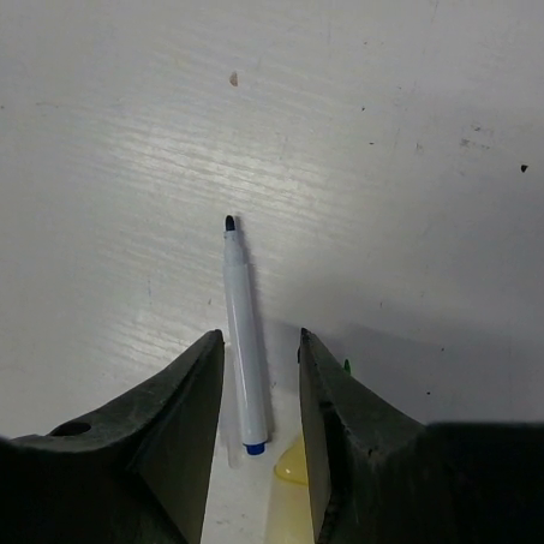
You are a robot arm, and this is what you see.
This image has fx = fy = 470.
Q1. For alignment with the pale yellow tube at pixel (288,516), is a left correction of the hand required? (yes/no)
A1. No.

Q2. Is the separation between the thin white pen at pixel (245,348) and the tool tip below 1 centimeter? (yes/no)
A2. No.

